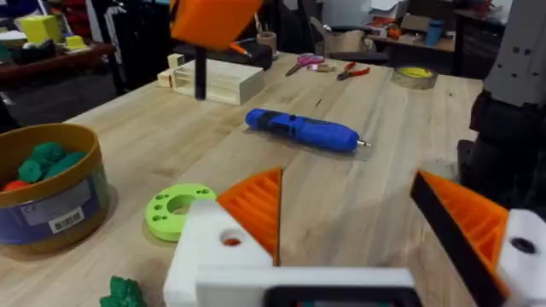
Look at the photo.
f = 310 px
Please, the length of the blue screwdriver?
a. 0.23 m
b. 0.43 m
a
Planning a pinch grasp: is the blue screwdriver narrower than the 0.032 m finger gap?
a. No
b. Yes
a
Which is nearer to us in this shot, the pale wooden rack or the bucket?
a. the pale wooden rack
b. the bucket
b
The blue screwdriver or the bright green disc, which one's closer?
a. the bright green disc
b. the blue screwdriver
a
